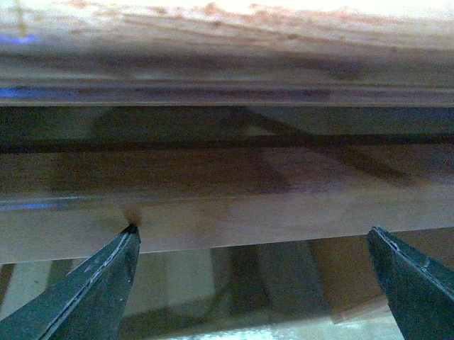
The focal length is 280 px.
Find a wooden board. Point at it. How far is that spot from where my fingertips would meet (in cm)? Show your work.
Where the fingertips would meet: at (249, 236), depth ~ 10.0 cm
Wooden board: at (215, 197), depth ~ 9.6 cm
Forward = object depth - fingertip depth = 9.6 - 10.0 = -0.4 cm
Right of the fingertips ~ -1.2 cm
Down from the fingertips ~ -1.4 cm
Straight-line distance = sqrt(forward**2 + right**2 + down**2) = sqrt((-0.4)**2 + (-1.2)**2 + (-1.4)**2) = 1.9 cm
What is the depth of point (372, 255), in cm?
10.0
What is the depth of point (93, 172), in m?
0.094
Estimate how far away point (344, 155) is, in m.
0.113
